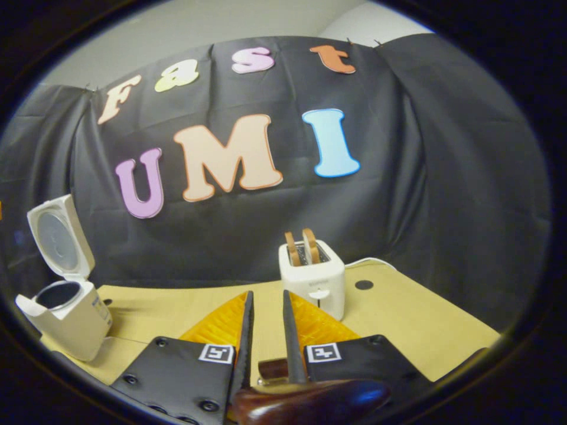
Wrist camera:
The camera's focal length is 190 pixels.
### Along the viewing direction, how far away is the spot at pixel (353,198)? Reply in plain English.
Around 64.3cm.

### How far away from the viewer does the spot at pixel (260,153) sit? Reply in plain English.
Close to 65.0cm.

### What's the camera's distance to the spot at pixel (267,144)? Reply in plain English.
65.2cm, roughly.

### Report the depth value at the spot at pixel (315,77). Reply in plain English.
The spot at pixel (315,77) sits about 65.8cm away.

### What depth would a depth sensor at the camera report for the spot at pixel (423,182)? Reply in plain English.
It's about 62.7cm away.

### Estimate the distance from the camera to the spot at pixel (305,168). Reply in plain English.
Approximately 65.7cm.

